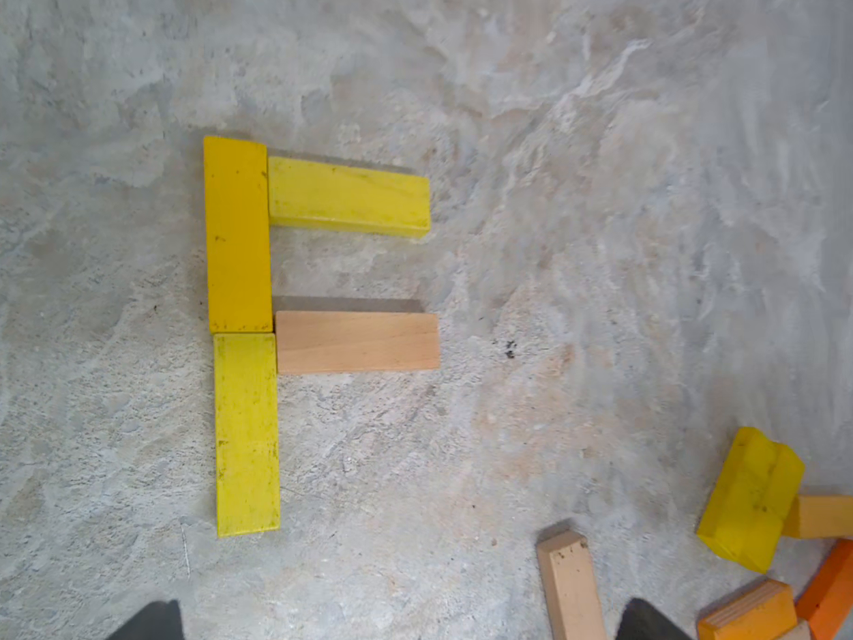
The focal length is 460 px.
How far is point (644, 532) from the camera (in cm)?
31.3
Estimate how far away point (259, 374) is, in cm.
22.3
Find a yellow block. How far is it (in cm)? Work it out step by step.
Pixel: (337, 197)
Opposite edges: (269, 190), (429, 204)
Size in the image = sqrt((429 - 269)^2 + (204 - 190)^2) = 161 px
Actual size ≈ 8.6 cm
Distance from the camera = focal length * actual size / size in the image = 460 * 8.6 / 161 = 24.6 cm
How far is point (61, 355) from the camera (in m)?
0.199
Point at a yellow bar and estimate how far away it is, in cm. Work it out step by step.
Pixel: (232, 157)
Opposite edges: (234, 140), (241, 331)
Size in the image = sqrt((241 - 234)^2 + (331 - 140)^2) = 191 px
Actual size ≈ 8.8 cm
Distance from the camera = focal length * actual size / size in the image = 460 * 8.8 / 191 = 21.2 cm
